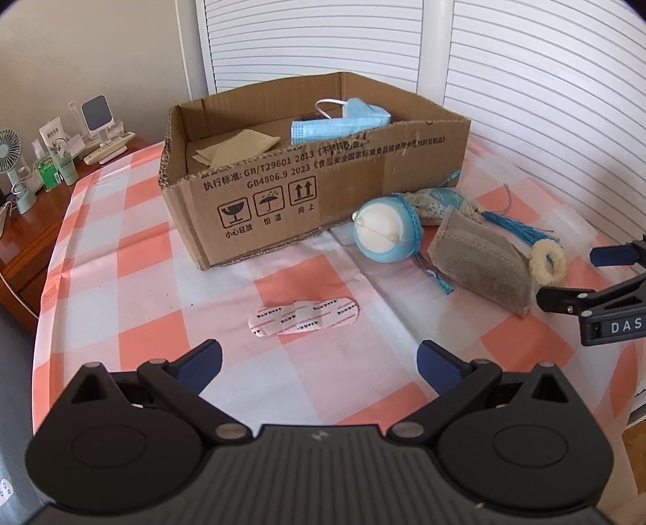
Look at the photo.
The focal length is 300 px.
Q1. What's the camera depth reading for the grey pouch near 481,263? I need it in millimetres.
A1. 186 millimetres

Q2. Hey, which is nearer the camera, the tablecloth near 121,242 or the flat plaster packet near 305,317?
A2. the flat plaster packet

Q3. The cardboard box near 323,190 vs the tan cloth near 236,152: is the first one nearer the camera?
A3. yes

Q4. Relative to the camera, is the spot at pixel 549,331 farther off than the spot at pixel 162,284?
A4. no

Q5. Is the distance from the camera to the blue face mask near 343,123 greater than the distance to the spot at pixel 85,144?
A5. no

